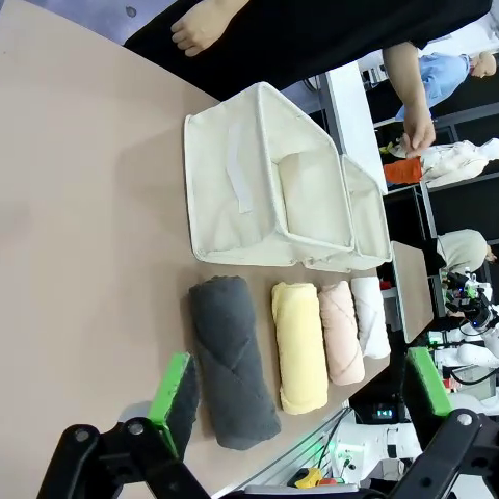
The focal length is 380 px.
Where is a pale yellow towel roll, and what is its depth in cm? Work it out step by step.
Position in the image: (304, 389)
Opposite edges: (294, 284), (306, 412)
Span in pixels = √((306 - 294)² + (412 - 284)²) = 129 px
True span ≈ 20.7 cm
Depth = focal length · true span / span in pixels = 380 · 20.7 / 129 = 61.0 cm
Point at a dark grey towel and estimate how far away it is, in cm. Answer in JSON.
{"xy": [241, 408], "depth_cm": 40.8}
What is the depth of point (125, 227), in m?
0.389
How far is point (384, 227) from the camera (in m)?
0.967
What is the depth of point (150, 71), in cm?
46.0
